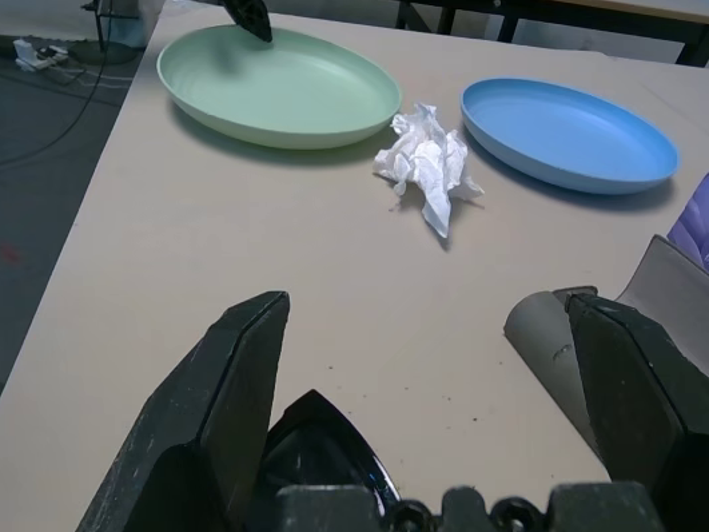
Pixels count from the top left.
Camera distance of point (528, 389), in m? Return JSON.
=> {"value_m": 0.239}
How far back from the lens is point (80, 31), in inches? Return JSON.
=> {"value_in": 86.4}
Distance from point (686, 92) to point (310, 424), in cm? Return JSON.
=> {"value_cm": 70.8}
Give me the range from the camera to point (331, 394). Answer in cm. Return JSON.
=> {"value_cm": 21.9}
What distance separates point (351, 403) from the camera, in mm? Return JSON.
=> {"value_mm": 218}
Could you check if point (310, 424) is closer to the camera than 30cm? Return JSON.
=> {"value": true}
